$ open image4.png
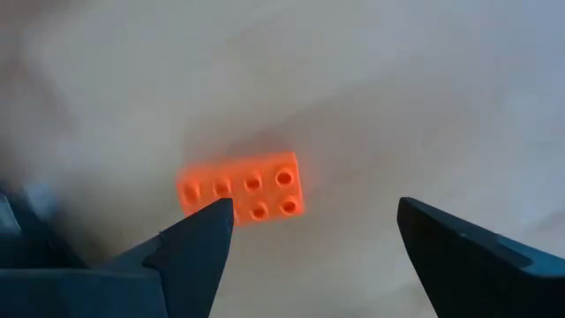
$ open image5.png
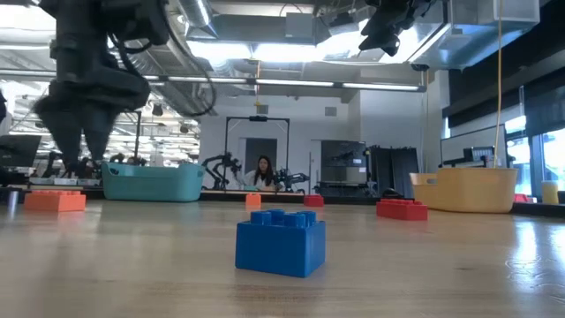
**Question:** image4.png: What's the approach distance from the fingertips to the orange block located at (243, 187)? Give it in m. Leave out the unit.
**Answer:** 0.041

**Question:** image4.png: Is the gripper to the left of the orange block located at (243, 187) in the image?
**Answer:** no

